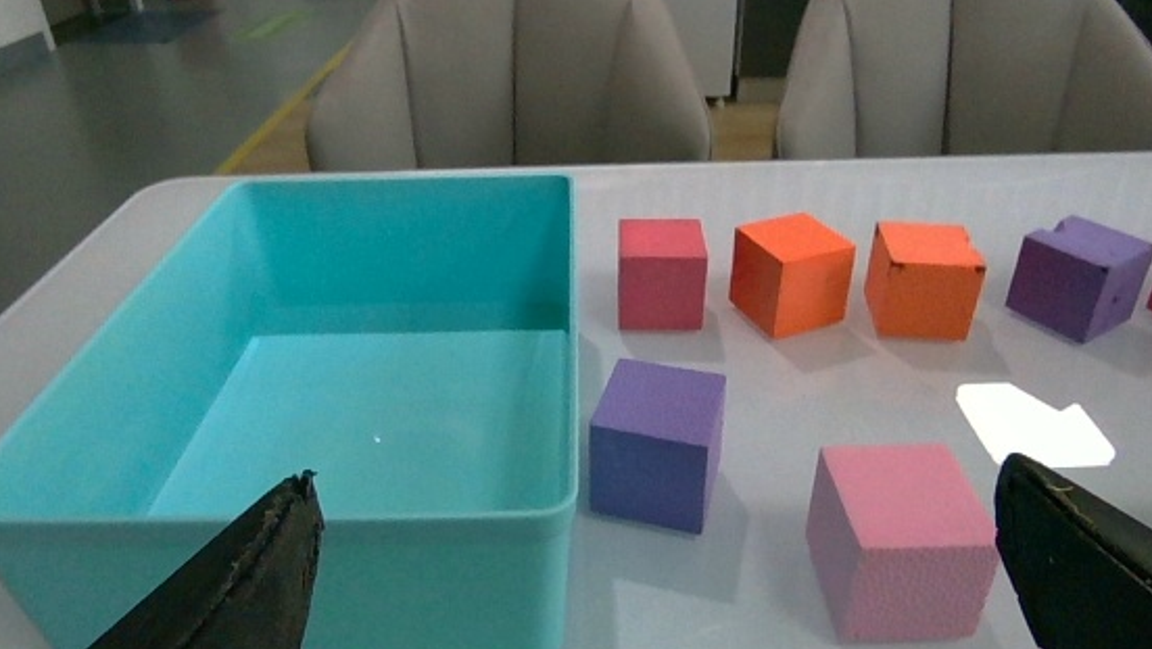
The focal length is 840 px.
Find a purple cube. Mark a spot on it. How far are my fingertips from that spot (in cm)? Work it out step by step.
Where the fingertips would meet: pixel (632, 465), depth ~ 10.2 cm
Purple cube: pixel (656, 441), depth ~ 38.8 cm
Forward = object depth - fingertip depth = 38.8 - 10.2 = 28.6 cm
Right of the fingertips ~ 3.6 cm
Down from the fingertips ~ 4.9 cm
Distance = sqrt(forward**2 + right**2 + down**2) = sqrt(28.6**2 + 3.6**2 + 4.9**2) = 29.2 cm
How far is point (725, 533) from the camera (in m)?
0.419
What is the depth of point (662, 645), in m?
0.363
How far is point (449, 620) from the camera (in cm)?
32.7
